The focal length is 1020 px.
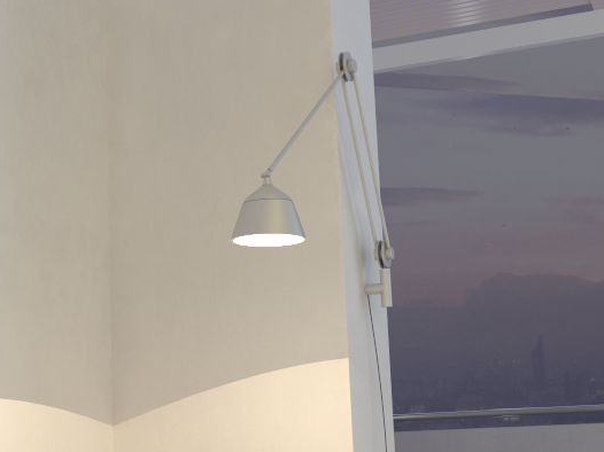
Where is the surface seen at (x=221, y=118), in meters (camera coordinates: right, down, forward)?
(-0.22, -0.30, 2.87)

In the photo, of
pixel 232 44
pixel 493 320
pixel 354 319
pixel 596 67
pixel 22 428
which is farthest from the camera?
pixel 596 67

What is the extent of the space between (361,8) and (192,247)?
88 cm

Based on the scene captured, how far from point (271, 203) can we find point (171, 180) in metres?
0.91

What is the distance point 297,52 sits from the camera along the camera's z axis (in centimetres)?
281

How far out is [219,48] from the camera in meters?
2.90

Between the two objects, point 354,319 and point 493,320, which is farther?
point 493,320

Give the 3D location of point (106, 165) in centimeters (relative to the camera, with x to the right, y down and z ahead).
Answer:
(-56, -17, 298)

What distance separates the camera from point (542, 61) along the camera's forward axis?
36.3ft

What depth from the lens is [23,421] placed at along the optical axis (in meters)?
2.51

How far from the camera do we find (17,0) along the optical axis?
8.82ft

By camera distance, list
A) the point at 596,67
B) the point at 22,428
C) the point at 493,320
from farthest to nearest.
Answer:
the point at 596,67
the point at 493,320
the point at 22,428

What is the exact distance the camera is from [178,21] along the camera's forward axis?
9.74 feet

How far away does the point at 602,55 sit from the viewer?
11317 millimetres

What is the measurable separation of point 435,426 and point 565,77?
4.22m

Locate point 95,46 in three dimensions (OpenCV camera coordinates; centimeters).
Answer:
(-59, -52, 300)

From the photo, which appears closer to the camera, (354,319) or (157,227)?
(354,319)

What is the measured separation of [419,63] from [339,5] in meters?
2.64

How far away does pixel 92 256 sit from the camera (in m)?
2.86

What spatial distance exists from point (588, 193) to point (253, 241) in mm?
8847

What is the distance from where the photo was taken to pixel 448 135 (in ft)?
33.0

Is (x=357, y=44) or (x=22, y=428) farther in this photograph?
(x=357, y=44)

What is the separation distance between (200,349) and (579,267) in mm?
8080
